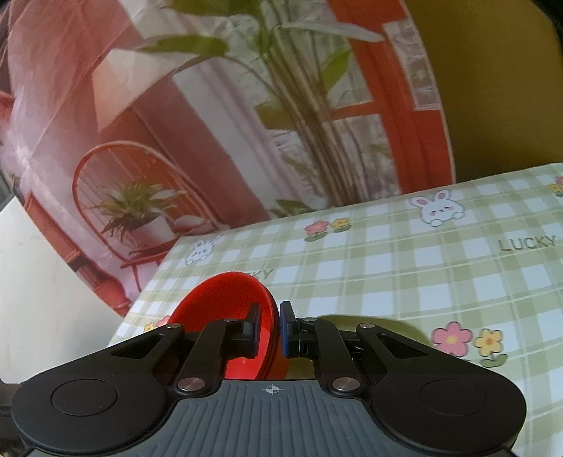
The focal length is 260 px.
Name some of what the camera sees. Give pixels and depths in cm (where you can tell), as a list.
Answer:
- green plate (397, 325)
- table (422, 266): 27.6 cm
- red bowl (217, 302)
- white wall (38, 281)

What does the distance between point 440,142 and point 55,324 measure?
1447 millimetres

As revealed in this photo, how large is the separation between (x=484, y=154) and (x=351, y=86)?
10.70 inches

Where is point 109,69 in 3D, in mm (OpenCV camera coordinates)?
(-306, -335, 361)

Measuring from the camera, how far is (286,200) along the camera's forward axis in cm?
54.6

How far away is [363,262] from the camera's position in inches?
12.95

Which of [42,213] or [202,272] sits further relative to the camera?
[42,213]

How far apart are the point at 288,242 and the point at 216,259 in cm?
15.0

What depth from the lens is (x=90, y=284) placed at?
90.1 cm

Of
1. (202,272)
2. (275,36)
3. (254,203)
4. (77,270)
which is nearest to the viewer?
(275,36)

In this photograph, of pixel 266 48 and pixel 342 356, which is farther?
pixel 266 48

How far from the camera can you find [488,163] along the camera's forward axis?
1.138ft

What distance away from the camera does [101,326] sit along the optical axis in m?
1.01

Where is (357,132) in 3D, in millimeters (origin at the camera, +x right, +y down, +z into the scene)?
(146, -183, 394)

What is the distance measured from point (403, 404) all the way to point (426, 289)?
25.0 centimetres

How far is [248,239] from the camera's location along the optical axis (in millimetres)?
512

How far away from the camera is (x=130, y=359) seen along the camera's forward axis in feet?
0.20

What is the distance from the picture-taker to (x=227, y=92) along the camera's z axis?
392 mm
